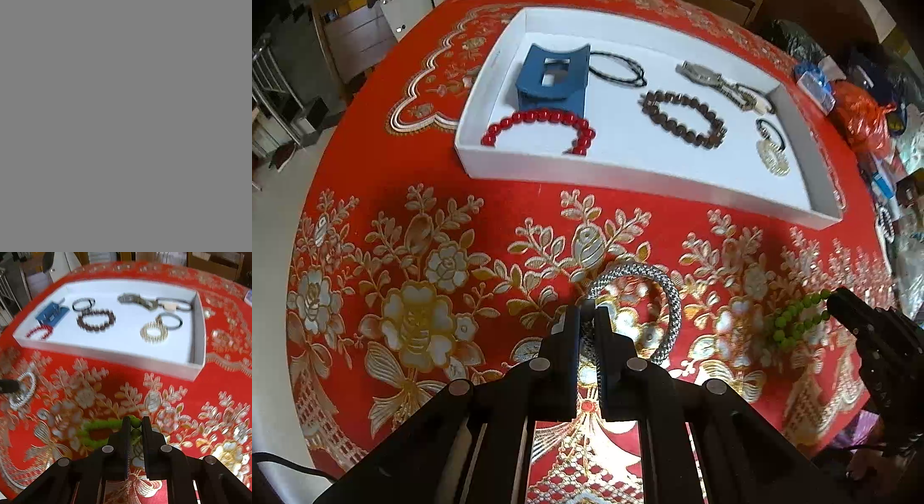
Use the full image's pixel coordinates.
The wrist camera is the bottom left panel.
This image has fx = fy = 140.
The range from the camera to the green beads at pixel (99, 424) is 14.8 cm.
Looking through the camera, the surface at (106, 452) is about 7.5 cm away.
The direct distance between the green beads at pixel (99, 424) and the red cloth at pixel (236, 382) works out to 19.6 cm.
